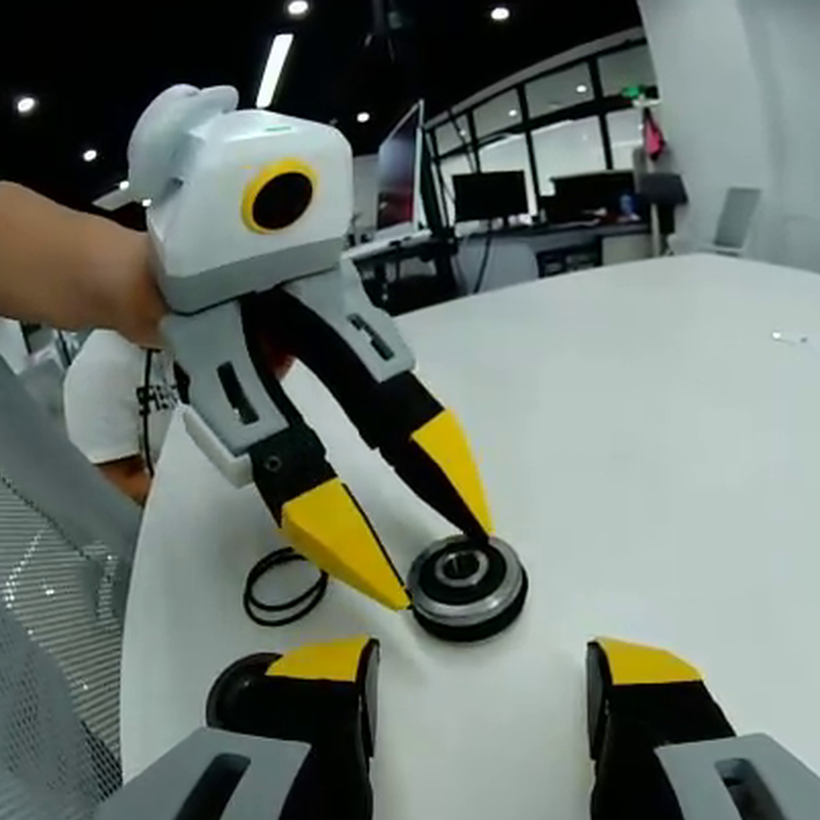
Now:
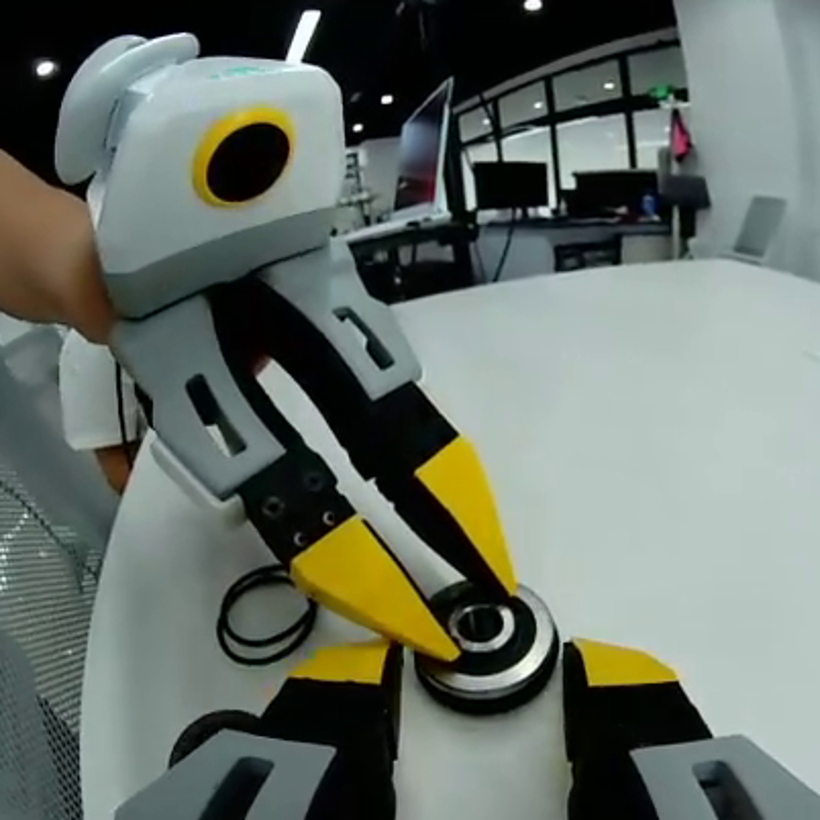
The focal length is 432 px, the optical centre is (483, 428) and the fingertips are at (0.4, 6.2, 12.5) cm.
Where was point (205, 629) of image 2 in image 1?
[232, 600]
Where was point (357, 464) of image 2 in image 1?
[365, 436]
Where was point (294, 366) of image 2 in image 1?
[313, 361]
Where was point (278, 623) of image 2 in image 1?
[295, 590]
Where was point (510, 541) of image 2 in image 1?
[489, 495]
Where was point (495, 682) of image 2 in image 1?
[472, 610]
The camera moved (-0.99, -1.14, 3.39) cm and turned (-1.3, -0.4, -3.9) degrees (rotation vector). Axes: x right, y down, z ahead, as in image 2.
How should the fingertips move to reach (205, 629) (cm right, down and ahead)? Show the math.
Match in image 1: (232, 600)
Lens distortion: too large to triangulate
Depth by eye ≈ 13.2 cm
Right of the camera ≈ -11.0 cm
Down from the camera ≈ 8.0 cm
Offset = (right, down, depth) - fingertips = (-11.0, 8.0, 13.2) - (0.4, 6.2, 12.5) = (-11.4, 1.8, 0.7) cm
Between the fingers? no
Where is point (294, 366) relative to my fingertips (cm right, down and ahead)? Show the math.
Match in image 1: (313, 361)
Lens distortion: too large to triangulate
Depth by eye ≈ 13.1 cm
Right of the camera ≈ -6.2 cm
Down from the camera ≈ -2.0 cm
Offset = (right, down, depth) - fingertips = (-6.2, -2.0, 13.1) - (0.4, 6.2, 12.5) = (-6.6, -8.2, 0.6) cm
Between the fingers? no
